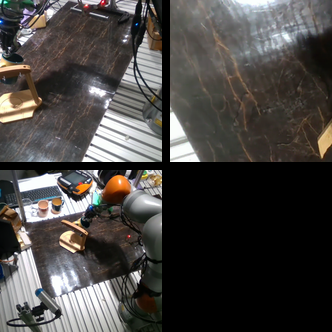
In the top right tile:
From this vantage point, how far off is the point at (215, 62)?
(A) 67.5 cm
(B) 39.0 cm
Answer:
(B) 39.0 cm
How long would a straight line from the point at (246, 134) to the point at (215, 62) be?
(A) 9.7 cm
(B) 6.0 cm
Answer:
(A) 9.7 cm
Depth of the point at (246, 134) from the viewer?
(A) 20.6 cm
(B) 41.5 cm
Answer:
(B) 41.5 cm
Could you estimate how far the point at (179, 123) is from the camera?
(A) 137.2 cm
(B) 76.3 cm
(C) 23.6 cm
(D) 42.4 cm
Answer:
(D) 42.4 cm
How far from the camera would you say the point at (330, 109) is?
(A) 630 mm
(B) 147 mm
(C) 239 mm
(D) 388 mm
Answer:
(D) 388 mm
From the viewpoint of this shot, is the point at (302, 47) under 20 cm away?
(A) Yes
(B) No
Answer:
(B) No
